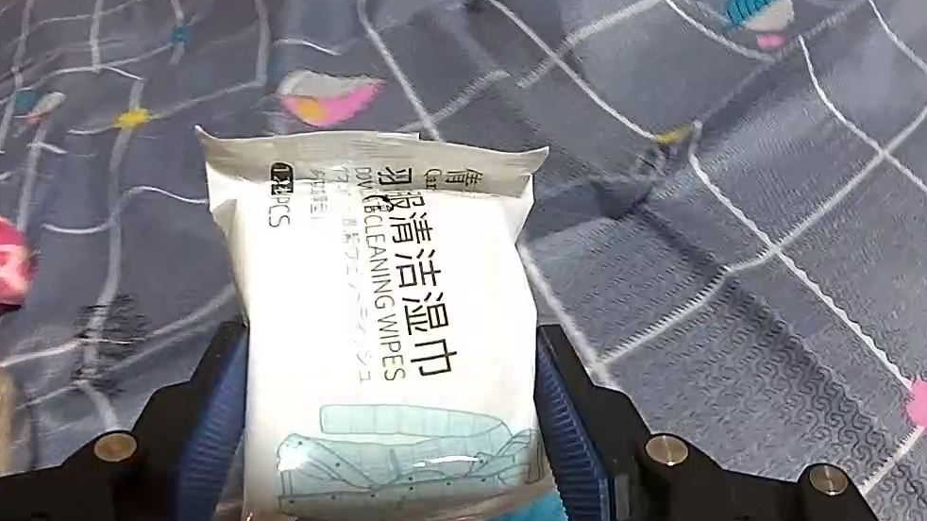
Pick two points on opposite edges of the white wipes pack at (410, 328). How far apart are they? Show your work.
Real size ~ 5.4 cm
Edges: (249, 343), (536, 317)
Apparent size = sqrt((536 - 249)**2 + (343 - 317)**2) = 288 px
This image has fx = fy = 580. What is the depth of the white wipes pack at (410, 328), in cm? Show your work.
Depth = focal length * real size / apparent size = 580 * 5.4 / 288 = 10.9 cm
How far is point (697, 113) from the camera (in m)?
0.281
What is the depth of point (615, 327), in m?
0.212
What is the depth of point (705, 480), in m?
0.064
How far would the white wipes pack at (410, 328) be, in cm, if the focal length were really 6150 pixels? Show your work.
Depth = focal length * real size / apparent size = 6150 * 5.4 / 288 = 115.3 cm
